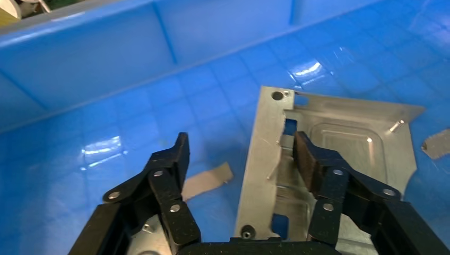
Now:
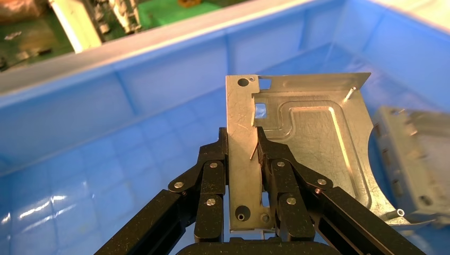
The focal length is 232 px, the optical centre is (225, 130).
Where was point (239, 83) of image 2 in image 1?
moved
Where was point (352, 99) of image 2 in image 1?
moved
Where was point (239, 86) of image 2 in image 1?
moved
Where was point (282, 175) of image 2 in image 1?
on the gripper
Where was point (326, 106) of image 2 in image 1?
moved
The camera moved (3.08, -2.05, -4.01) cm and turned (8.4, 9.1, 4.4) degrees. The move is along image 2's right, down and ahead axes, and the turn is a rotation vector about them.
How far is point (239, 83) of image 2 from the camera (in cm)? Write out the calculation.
Match in image 1: it moved, so can't triangulate
Depth ≈ 18.3 cm
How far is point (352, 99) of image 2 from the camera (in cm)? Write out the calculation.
Match in image 1: it moved, so can't triangulate
Depth ≈ 19.4 cm
